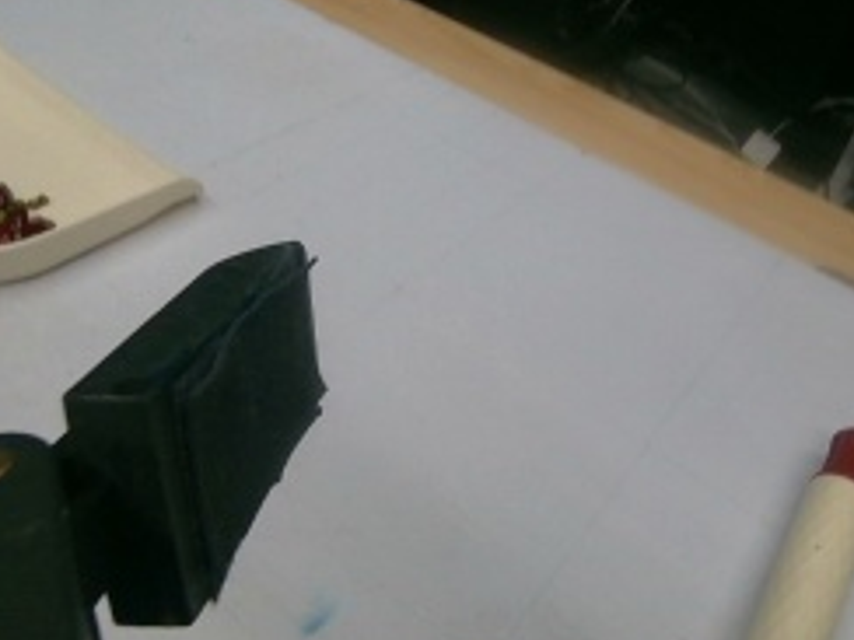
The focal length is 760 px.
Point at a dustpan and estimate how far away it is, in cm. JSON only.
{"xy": [61, 141], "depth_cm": 35.6}
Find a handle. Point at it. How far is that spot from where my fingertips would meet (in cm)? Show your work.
Where the fingertips would meet: at (597, 306), depth ≈ 11.2 cm
Handle: at (813, 561), depth ≈ 23.5 cm
Forward = object depth - fingertip depth = 23.5 - 11.2 = 12.3 cm
Right of the fingertips ≈ 7.7 cm
Down from the fingertips ≈ 8.6 cm
Total distance = √(forward² + right² + down²) = √(12.3² + 7.7² + 8.6²) = 16.9 cm
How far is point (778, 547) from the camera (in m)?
0.260
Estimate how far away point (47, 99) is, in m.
0.376
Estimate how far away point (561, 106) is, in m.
0.494
